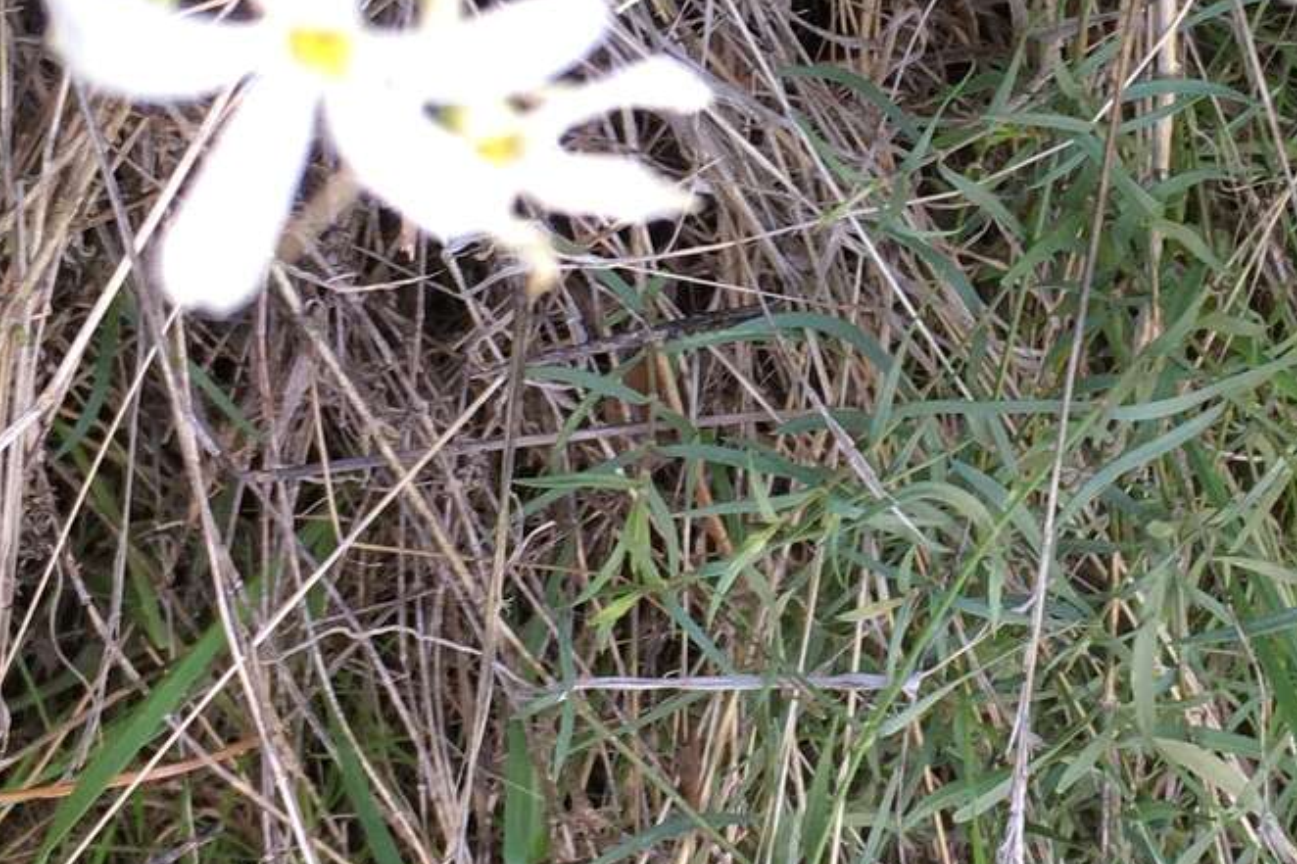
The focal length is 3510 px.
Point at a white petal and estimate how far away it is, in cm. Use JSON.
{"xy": [240, 196], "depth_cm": 17.8}
